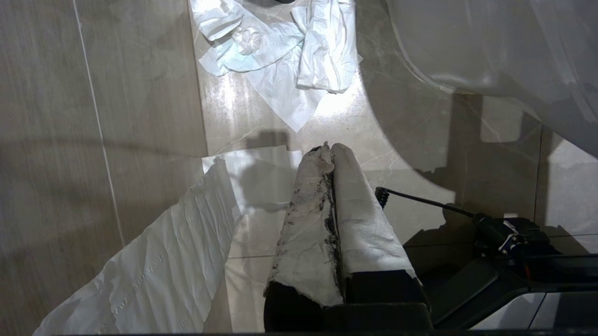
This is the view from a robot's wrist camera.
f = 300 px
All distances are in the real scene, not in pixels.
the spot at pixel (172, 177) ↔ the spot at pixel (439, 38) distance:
17 in
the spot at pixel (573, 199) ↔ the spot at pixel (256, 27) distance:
25 in
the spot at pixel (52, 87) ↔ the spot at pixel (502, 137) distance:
24 in
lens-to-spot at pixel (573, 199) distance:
22 in
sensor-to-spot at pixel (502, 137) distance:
21 in
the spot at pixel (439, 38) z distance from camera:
17 in
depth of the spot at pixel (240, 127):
22 in
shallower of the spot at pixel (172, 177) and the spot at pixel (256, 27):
the spot at pixel (172, 177)
